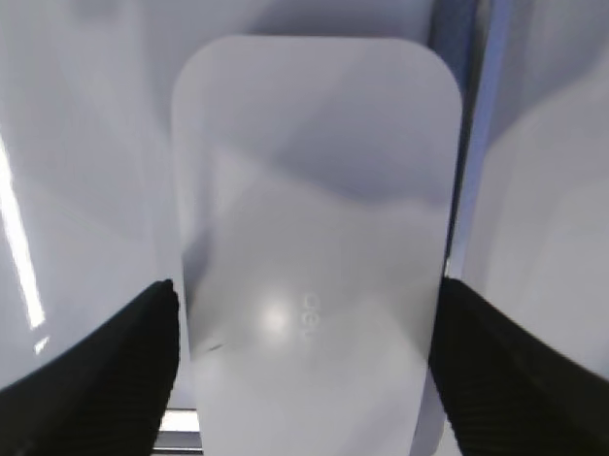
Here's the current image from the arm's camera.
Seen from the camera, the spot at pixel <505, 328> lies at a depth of 4 inches.
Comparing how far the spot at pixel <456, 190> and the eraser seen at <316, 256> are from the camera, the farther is the spot at pixel <456, 190>.
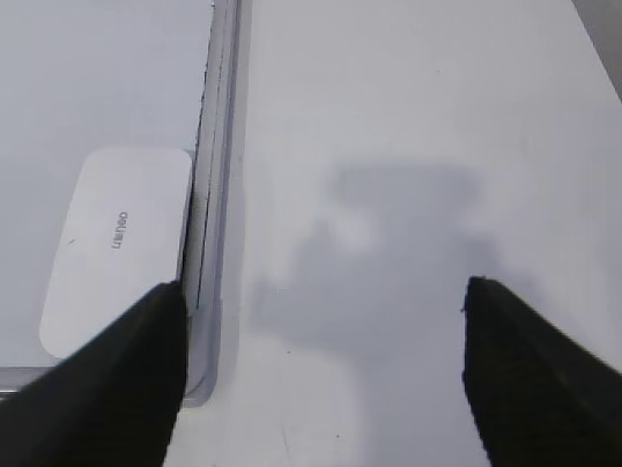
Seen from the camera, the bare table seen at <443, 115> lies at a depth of 17 inches.
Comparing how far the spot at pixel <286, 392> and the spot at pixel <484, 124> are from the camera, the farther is the spot at pixel <484, 124>.
